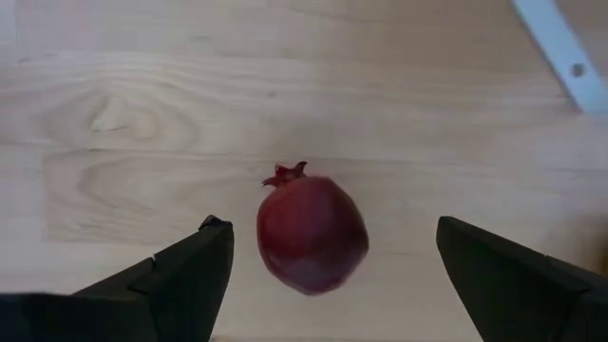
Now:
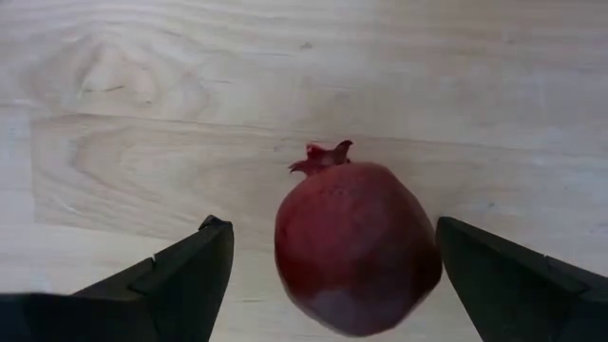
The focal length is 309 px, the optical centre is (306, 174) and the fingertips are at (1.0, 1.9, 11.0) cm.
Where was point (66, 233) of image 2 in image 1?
[73, 248]
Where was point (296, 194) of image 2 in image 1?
[269, 201]
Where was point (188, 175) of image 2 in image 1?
[180, 192]
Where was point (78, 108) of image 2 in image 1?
[87, 145]
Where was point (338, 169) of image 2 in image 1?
[298, 182]
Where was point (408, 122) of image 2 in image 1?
[345, 146]
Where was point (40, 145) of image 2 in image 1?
[52, 175]
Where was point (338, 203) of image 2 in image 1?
[299, 205]
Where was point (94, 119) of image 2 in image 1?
[100, 152]
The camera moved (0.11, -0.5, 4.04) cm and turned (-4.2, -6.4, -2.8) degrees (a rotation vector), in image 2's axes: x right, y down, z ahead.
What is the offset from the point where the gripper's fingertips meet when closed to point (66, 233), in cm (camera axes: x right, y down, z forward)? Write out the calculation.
Match in image 1: (73, 248)
Lens distortion: small
Corrected for the turn = (73, 248) rotated by (4.2, 6.4, 2.8) degrees = (123, 210)
Shift in x = 123 − 66 = 57 px
Pixels from centre = 123 − 306 = -183 px
Depth = (focal length × move right − pixels from centre × move ahead) / shift = (309 × 0.11 − (-183) × 4.04) / 57 = (33.99 − (-739.32)) / 57 = 773.31 / 57 = 13.6 cm
Right of the camera = (x − centre x) × depth / focal length = (66 − 306) × 13.6 / 309 = -10.6 cm
Down from the camera = (y − centre y) × depth / focal length = (233 − 174) × 13.6 / 309 = 2.6 cm
Offset = (right, down, depth) − fingertips = (-10.6, 2.6, 13.6) − (1.0, 1.9, 11.0) = (-11.6, 0.7, 2.6) cm
Would closing now pinch that exact spot? no
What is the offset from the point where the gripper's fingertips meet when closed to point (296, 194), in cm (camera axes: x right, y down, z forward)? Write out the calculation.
Match in image 1: (269, 201)
Lens distortion: small
Corrected for the turn = (269, 201) rotated by (4.2, 6.4, 2.8) degrees = (303, 177)
Shift in y = 177 − 194 = -17 px
Pixels from centre = 177 − 174 = 3 px
Depth = (focal length × move down − pixels from centre × move ahead) / shift = (309 × (-0.5) − 3 × 4.04) / (-17) = (-154.5 − 12.12) / (-17) = -166.62 / (-17) = 9.8 cm
Right of the camera = (x − centre x) × depth / focal length = (296 − 306) × 9.8 / 309 = -0.3 cm
Down from the camera = (y − centre y) × depth / focal length = (194 − 174) × 9.8 / 309 = 0.6 cm
Offset = (right, down, depth) − fingertips = (-0.3, 0.6, 9.8) − (1.0, 1.9, 11.0) = (-1.3, -1.3, -1.2) cm
Would closing now pinch that exact spot? maybe
